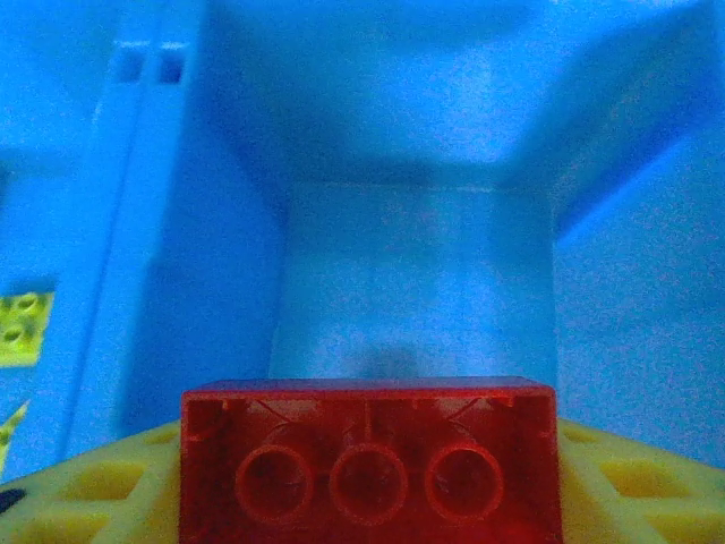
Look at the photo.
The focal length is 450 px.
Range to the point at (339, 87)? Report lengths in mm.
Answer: Approximately 160 mm.
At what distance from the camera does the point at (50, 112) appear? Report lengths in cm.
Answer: The camera is 18.0 cm from the point at (50, 112).
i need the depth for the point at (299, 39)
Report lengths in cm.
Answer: The camera is 13.9 cm from the point at (299, 39).
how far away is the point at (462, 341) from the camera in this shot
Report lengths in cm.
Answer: About 19.5 cm from the camera.
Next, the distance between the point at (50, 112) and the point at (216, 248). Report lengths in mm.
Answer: approx 110 mm
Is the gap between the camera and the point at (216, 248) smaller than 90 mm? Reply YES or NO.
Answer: NO
